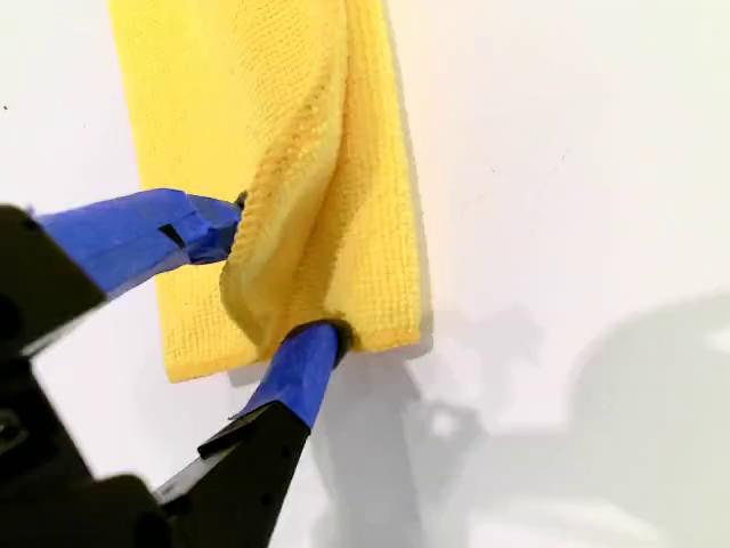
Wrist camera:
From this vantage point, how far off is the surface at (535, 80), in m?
The surface at (535, 80) sits about 0.138 m away.
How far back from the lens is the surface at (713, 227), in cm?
11.9 cm or so.
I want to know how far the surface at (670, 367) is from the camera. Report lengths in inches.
Somewhere near 4.9 in.
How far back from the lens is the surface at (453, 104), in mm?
The depth is 151 mm.
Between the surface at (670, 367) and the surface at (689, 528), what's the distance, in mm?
I get 41 mm.
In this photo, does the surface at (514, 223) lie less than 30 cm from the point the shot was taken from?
yep
